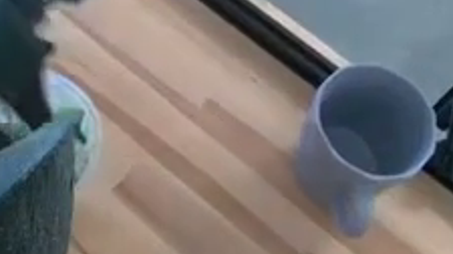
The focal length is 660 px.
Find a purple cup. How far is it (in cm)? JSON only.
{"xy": [367, 146], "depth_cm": 51.2}
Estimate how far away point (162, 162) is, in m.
0.521
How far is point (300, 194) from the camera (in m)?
0.523
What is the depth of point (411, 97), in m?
0.474
